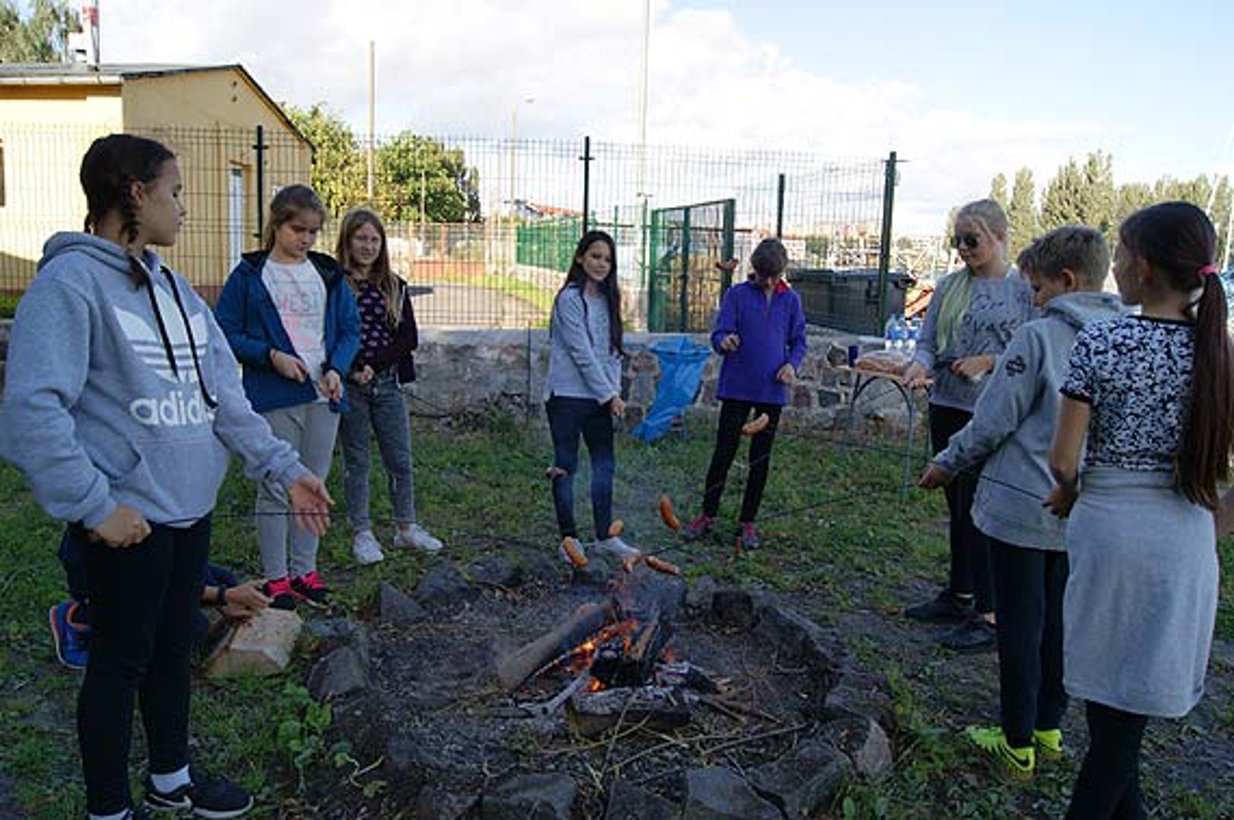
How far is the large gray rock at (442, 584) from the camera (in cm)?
451.6
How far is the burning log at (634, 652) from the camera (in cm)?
363.3
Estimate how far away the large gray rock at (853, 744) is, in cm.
312.5
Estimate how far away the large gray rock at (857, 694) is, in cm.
339.3
